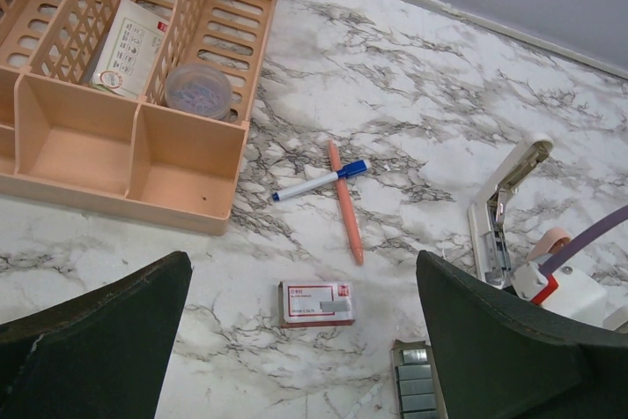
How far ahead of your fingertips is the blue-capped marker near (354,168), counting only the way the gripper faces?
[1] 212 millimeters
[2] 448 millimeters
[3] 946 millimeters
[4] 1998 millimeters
1
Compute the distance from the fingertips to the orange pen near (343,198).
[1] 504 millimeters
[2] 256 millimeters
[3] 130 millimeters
2
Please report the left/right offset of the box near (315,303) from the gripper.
Right: 4 millimeters
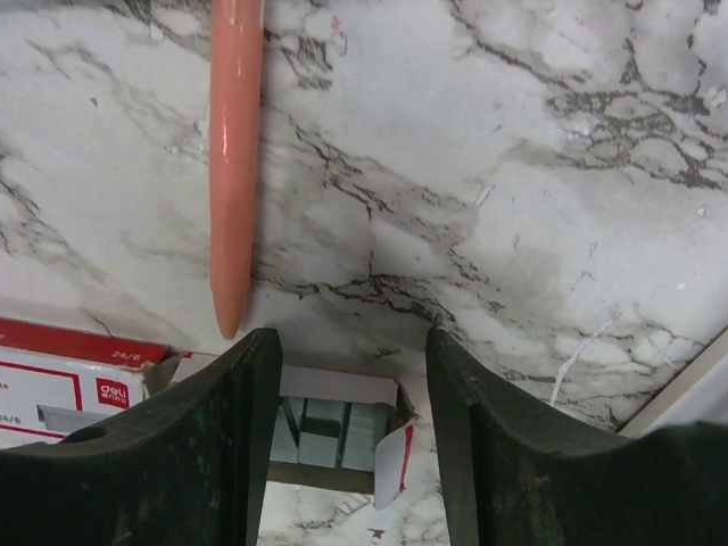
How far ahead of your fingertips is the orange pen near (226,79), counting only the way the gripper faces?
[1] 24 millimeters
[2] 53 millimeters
1
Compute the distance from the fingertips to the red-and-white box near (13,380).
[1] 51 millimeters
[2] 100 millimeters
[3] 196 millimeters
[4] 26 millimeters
2
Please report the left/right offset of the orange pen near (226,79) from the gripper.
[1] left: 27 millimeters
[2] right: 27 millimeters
1
